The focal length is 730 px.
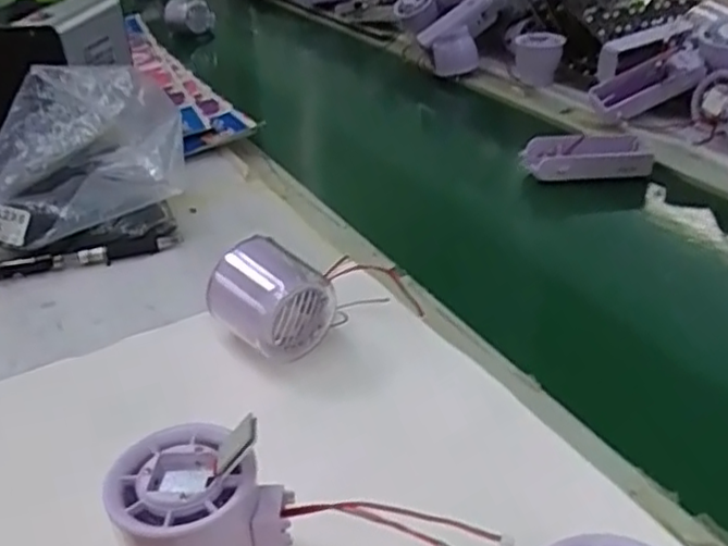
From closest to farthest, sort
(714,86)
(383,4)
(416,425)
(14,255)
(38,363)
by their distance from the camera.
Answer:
(416,425) < (38,363) < (14,255) < (714,86) < (383,4)

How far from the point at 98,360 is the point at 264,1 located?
96.5cm

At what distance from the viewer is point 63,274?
0.52m

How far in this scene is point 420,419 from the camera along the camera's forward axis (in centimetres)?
37.9

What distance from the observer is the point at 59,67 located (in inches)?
22.39

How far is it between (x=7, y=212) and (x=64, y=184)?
0.154ft

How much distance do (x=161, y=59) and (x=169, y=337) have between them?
0.63 metres

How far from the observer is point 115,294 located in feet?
1.64

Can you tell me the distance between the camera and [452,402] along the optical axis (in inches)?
14.95

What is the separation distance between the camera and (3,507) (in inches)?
14.73

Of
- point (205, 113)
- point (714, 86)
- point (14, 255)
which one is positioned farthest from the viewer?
point (205, 113)

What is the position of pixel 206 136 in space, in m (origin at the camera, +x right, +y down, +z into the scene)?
(-0.161, -0.139, 0.739)

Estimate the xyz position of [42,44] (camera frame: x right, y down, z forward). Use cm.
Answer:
(-26.5, -18.9, 59.5)

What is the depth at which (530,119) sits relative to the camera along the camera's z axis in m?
0.91

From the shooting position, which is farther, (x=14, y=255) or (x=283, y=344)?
(x=14, y=255)

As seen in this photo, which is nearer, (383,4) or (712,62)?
(712,62)

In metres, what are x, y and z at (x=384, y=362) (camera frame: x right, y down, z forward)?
(0.012, 0.051, 0.416)

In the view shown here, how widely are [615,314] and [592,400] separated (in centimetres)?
7.1

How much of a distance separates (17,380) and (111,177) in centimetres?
18.9

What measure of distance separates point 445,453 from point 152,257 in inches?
11.19

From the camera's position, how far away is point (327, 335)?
17.18 inches

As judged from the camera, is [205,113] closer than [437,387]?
No

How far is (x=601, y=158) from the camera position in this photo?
65.3 centimetres
